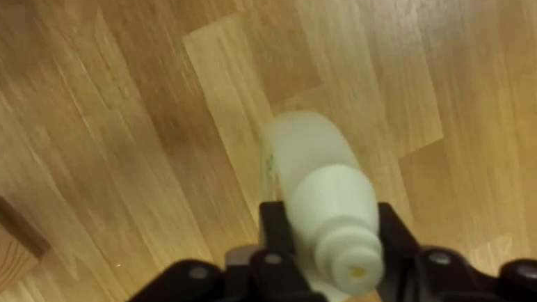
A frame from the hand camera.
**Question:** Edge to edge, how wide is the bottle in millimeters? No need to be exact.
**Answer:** approx. 28 millimetres

